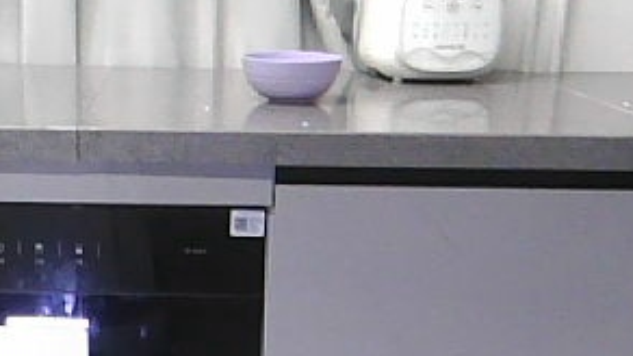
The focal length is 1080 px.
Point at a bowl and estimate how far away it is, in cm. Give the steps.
Position in the image: (280, 74)
Endpoints: (248, 75), (334, 75)
Span in the image = 334 − 248 = 86 px
Actual span ≈ 11.1 cm
Depth = focal length × actual span / span in the image = 1080 × 11.1 / 86 = 139.4 cm
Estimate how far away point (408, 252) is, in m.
1.268
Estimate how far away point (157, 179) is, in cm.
123.8
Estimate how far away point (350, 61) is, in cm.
180.9
